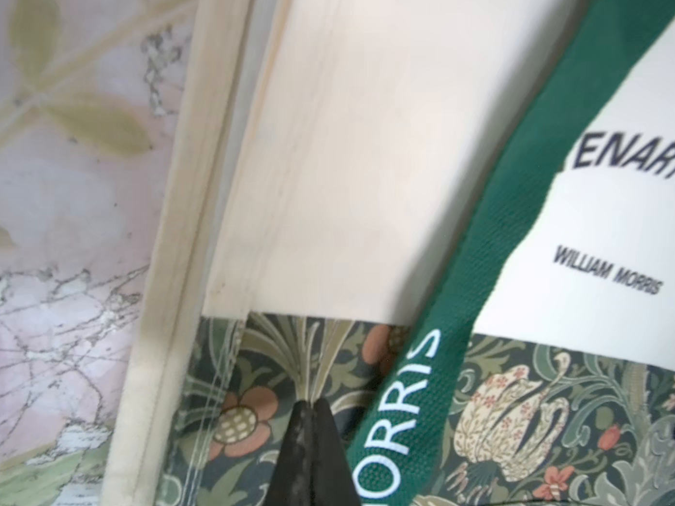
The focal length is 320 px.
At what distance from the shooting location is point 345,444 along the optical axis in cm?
13.9

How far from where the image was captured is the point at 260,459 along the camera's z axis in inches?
5.33

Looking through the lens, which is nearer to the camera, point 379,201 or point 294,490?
point 294,490

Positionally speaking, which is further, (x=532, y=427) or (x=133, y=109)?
(x=532, y=427)

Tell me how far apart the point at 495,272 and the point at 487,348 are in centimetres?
4.3

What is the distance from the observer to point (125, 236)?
0.348 ft

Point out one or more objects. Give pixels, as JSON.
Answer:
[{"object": "floral band", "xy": [506, 404]}]

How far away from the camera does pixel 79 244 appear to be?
10.2cm

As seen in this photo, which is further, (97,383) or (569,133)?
(97,383)

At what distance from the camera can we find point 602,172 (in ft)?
0.375

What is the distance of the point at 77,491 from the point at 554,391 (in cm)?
21.5

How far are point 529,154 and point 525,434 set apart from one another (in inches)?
5.43

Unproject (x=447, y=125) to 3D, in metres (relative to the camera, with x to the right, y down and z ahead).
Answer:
(0.030, -0.033, 0.091)

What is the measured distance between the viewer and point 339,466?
0.072 metres

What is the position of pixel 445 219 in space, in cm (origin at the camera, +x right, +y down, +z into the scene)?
(3.4, -1.0, 10.5)

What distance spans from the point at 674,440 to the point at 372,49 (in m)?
0.281

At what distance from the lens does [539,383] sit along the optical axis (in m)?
0.162

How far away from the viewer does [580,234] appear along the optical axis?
0.125 metres
